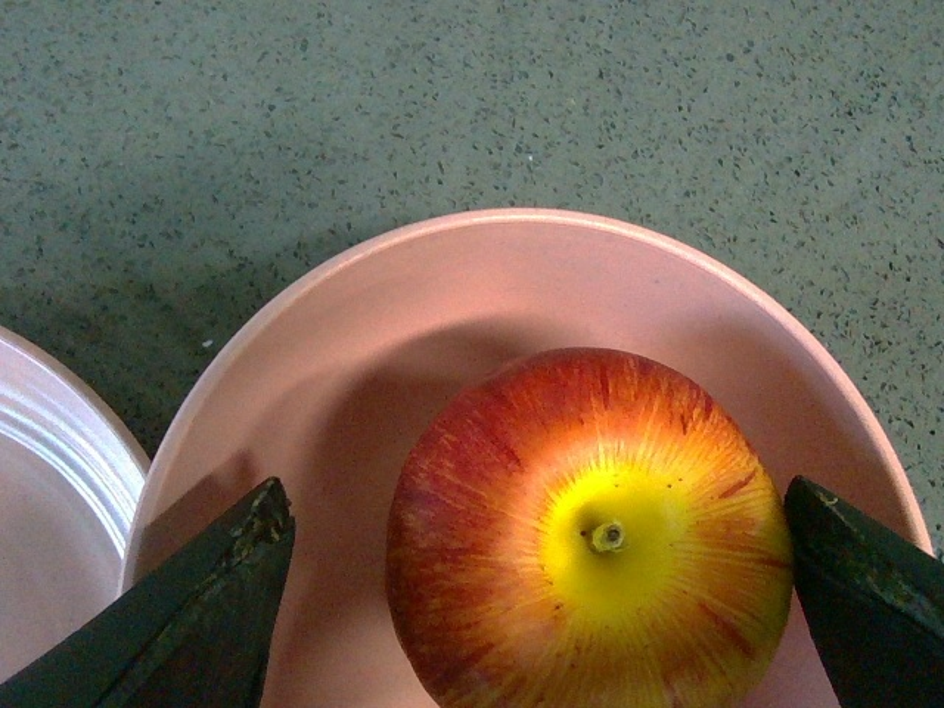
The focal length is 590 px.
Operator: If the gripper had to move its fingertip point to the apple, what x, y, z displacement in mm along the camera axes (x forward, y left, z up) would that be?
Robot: (-15, -8, -4)
